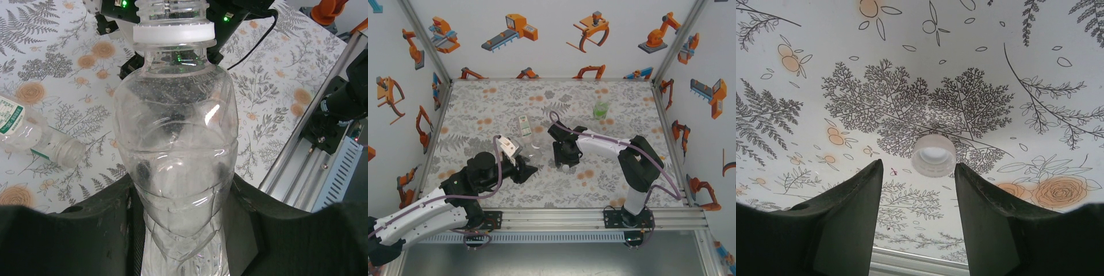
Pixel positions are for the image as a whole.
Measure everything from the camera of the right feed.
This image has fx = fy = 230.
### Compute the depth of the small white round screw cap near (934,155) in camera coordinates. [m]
I'd say 0.156 m.

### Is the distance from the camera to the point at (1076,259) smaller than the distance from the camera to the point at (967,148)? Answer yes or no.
Yes

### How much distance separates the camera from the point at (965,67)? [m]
Somewhere near 0.125 m.

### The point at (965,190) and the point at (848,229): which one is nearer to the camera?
The point at (848,229) is in front.

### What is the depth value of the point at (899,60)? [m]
It's 0.128 m away.

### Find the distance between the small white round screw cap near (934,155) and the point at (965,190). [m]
I get 0.046 m.

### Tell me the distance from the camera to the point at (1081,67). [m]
Around 0.118 m.

